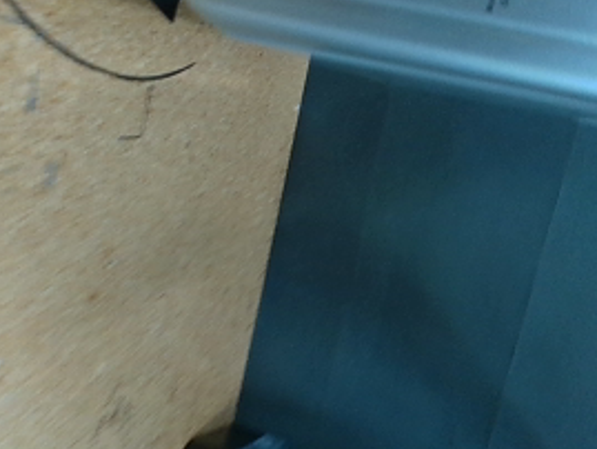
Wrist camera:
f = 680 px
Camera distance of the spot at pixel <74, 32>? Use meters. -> 0.235 m
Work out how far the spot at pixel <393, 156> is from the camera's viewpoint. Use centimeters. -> 49.2 cm
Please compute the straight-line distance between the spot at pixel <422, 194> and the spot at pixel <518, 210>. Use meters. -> 0.067 m
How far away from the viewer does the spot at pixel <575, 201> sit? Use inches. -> 18.0 in
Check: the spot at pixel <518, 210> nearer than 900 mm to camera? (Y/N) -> Y
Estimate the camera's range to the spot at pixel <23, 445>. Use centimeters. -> 27.3 cm
